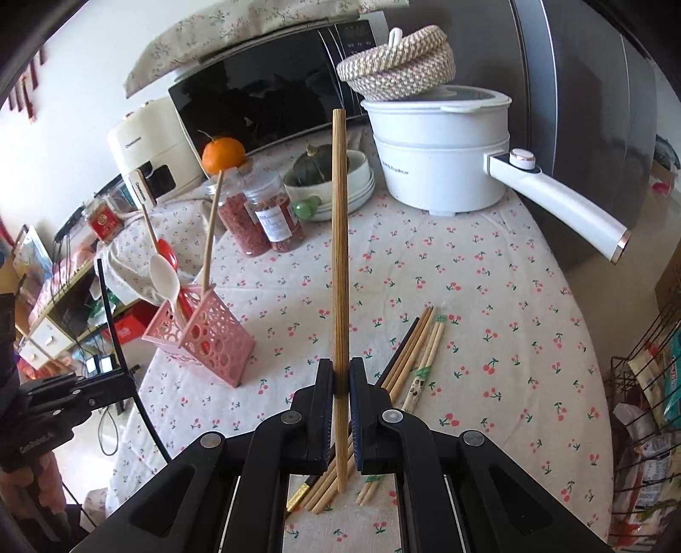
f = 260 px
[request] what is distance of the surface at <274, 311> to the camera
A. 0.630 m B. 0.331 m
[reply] B.
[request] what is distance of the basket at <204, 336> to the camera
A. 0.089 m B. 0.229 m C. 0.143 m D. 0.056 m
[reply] B.
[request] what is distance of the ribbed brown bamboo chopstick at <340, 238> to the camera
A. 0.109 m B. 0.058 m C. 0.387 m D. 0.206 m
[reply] A.
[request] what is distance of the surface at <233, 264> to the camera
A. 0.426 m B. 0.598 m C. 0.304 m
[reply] A.
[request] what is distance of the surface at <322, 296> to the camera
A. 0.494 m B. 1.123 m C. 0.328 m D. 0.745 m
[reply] C.
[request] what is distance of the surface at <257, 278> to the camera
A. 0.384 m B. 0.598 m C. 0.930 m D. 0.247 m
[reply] A.
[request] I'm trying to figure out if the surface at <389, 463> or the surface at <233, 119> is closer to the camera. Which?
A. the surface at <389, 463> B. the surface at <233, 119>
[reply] A.
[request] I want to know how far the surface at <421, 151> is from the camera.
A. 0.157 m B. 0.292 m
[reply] B.
